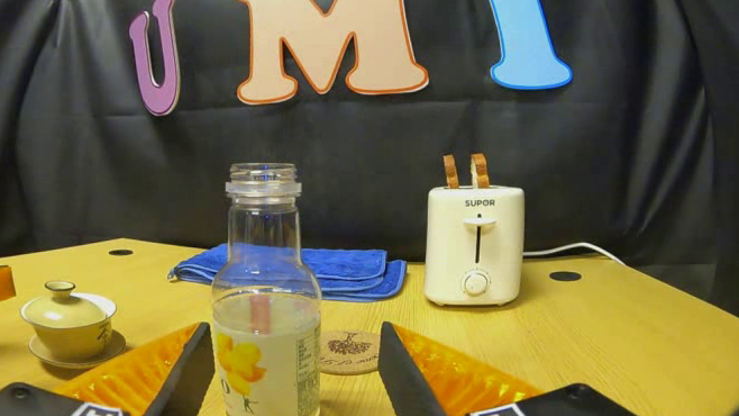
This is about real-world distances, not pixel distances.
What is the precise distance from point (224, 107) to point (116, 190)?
1.184 feet

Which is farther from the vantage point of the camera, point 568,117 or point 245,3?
point 245,3

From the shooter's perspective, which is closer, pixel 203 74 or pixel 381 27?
pixel 381 27

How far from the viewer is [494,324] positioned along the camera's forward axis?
328mm

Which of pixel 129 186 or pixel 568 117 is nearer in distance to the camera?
pixel 568 117

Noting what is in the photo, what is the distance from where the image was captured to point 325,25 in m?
0.53

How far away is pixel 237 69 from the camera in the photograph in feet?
1.87

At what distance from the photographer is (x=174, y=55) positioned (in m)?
0.58

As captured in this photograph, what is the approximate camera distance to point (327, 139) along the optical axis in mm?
567

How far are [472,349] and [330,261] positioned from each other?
0.28 meters

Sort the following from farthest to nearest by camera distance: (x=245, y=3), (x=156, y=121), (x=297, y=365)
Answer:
(x=156, y=121) → (x=245, y=3) → (x=297, y=365)

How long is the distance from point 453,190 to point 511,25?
35.9 centimetres

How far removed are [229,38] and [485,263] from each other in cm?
59.8

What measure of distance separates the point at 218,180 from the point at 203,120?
5.19 inches

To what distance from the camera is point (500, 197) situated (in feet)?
1.14

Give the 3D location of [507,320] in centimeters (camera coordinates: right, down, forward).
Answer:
(14.3, 13.0, 33.1)

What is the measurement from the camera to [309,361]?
0.478 feet

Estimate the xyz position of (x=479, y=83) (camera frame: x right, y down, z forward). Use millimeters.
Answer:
(177, -211, 513)

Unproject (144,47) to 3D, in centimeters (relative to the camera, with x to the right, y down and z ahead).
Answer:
(-47.6, -39.1, 59.5)

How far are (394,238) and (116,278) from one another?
436 millimetres

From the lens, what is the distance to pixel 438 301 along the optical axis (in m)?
0.38

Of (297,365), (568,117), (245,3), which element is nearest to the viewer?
(297,365)

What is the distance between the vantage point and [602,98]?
0.47 metres
